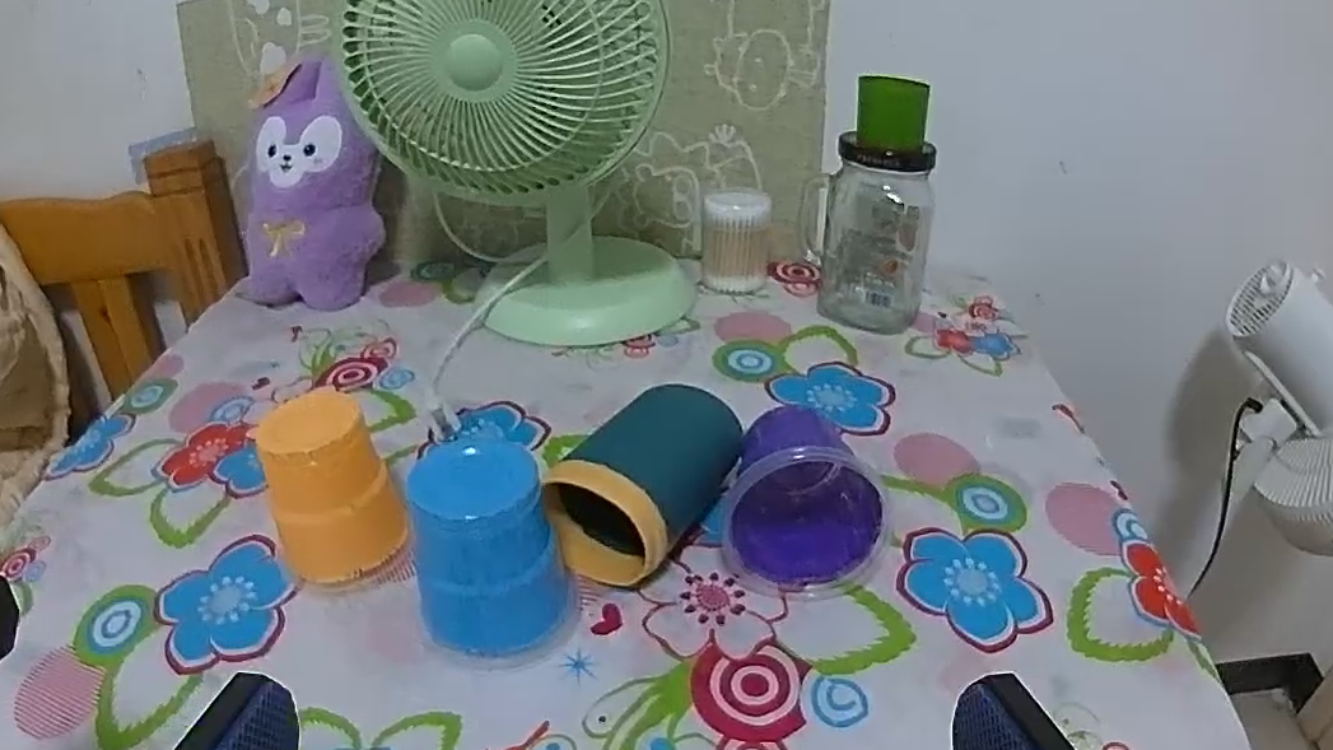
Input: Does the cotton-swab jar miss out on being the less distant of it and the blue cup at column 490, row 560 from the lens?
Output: Yes.
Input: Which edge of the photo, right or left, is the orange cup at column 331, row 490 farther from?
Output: Right.
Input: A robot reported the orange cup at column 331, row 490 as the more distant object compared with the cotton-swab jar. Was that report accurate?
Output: No.
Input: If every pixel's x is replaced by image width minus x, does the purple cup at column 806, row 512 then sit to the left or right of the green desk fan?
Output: Left.
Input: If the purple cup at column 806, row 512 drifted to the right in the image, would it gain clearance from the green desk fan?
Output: Yes.
